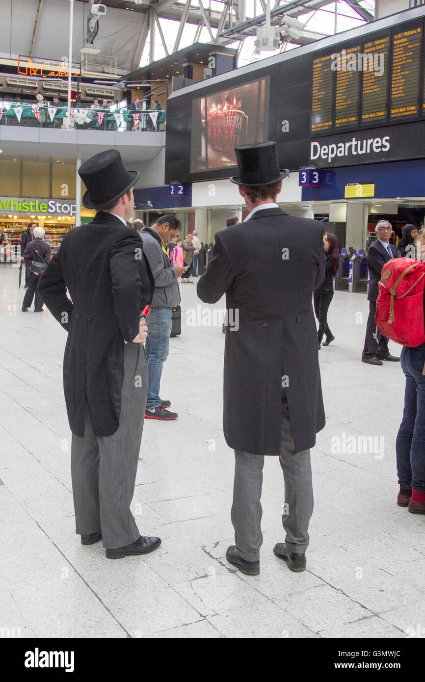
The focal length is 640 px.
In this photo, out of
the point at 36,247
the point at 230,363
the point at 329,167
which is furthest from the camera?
the point at 329,167

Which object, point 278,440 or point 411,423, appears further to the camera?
point 411,423

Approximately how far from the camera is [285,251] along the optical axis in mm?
2617

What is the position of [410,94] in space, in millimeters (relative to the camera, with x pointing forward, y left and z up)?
(13836, -4271, 5319)

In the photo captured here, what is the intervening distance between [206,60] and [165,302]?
25.7 metres

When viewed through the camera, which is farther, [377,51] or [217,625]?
[377,51]

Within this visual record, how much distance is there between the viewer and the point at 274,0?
1259 inches

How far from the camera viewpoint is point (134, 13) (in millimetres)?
36781

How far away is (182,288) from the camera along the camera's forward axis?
19250 millimetres

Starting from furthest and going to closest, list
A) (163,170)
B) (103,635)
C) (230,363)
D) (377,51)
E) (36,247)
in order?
(163,170), (377,51), (36,247), (230,363), (103,635)

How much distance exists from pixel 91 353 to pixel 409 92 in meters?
13.2

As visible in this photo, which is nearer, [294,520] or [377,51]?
[294,520]

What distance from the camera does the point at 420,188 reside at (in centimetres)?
1502

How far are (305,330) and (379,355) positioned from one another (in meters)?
5.57

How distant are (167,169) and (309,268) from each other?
24.8 m

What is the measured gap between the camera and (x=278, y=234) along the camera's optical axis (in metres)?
2.63

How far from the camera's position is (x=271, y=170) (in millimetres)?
2707

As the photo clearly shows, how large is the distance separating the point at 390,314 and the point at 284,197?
17.3m

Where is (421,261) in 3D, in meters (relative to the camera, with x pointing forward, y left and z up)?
(3.45, -1.12, 0.43)

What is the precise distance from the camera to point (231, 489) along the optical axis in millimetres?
3766

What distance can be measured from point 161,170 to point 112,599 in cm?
2696

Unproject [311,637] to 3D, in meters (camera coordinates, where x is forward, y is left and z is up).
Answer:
(2.30, -0.36, -1.06)

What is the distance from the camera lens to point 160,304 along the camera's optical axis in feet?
16.8
